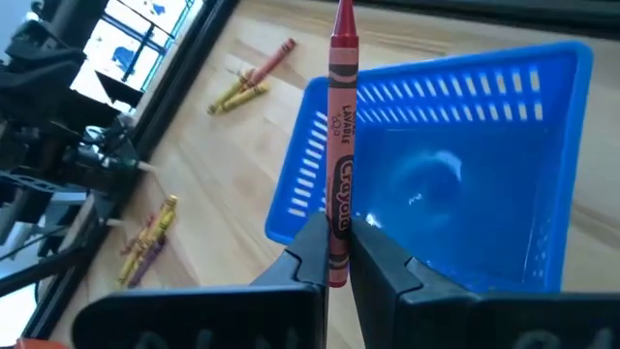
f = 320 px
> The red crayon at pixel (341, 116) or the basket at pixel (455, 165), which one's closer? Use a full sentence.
Of the basket at pixel (455, 165) and the red crayon at pixel (341, 116), the one in front from the camera's view is the red crayon.
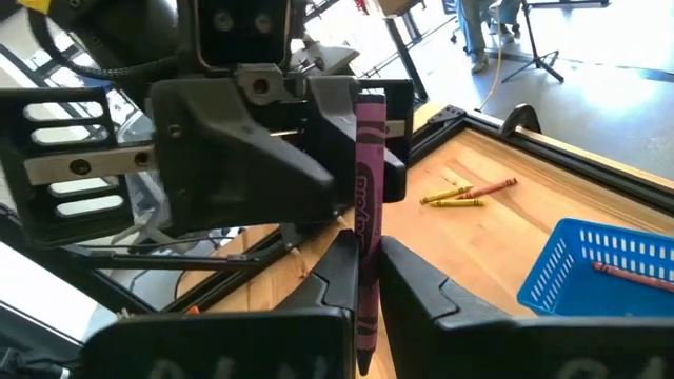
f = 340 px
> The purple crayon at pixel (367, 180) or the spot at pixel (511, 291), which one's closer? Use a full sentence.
Of the spot at pixel (511, 291) and the purple crayon at pixel (367, 180), the one in front from the camera's view is the purple crayon at pixel (367, 180).
